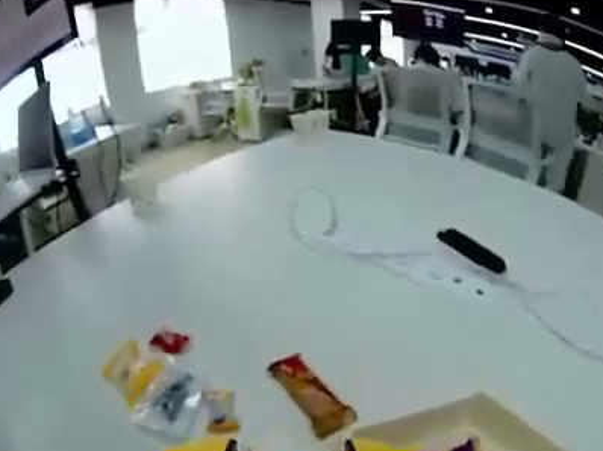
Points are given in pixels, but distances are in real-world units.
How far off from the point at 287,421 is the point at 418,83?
77.27 inches

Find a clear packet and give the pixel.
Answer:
(165, 398)

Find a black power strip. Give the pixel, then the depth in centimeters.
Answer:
[470, 250], 41.0 centimeters

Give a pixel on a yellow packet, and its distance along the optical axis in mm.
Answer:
(123,363), 250 mm

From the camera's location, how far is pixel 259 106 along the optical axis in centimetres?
370.9

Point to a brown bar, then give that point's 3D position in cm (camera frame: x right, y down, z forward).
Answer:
(312,392), at (1.0, 13.6, 23.7)

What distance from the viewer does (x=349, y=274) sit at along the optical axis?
39.3cm

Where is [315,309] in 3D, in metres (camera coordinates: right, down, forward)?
(0.016, 0.091, 0.341)

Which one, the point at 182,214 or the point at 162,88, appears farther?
the point at 162,88

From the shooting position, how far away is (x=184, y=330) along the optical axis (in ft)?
1.042

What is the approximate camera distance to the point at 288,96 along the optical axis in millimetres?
3568

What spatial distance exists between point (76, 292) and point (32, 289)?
0.126 m

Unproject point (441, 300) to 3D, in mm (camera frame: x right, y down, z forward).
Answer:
(165, 82, 344)

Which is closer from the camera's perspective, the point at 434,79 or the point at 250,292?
the point at 250,292

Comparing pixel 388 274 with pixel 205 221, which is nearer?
pixel 388 274

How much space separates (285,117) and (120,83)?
8.339 feet

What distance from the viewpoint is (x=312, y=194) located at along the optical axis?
0.611 metres

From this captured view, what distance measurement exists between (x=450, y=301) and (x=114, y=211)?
67.1 centimetres

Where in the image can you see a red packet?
[168, 341]

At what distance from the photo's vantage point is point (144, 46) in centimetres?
395.3

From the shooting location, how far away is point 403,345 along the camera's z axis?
289 mm

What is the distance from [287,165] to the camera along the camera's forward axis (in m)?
0.774

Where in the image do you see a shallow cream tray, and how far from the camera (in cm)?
[517, 429], 17.1 cm
